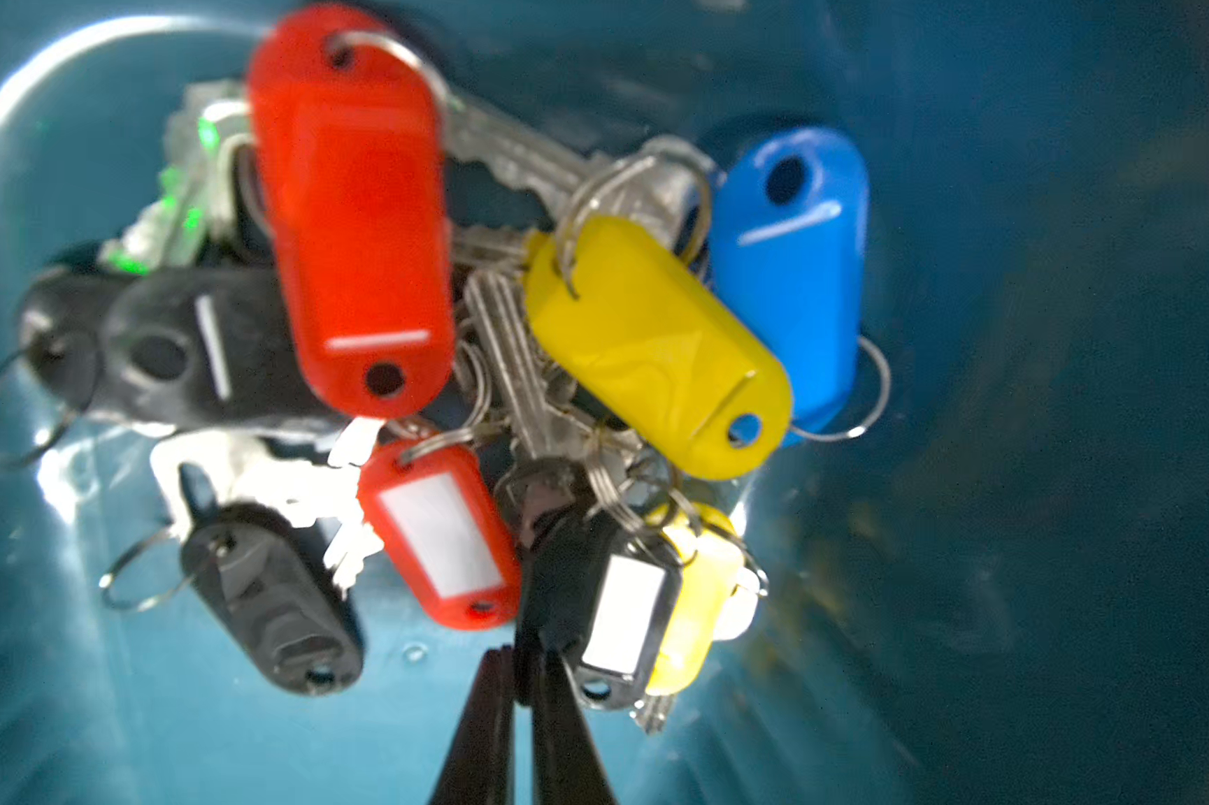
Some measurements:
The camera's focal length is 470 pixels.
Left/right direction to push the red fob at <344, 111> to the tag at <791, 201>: right.
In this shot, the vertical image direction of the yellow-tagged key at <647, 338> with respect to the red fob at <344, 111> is down.
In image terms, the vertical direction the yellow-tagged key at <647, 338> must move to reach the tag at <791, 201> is up.
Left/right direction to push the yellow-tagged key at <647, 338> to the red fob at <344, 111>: left.
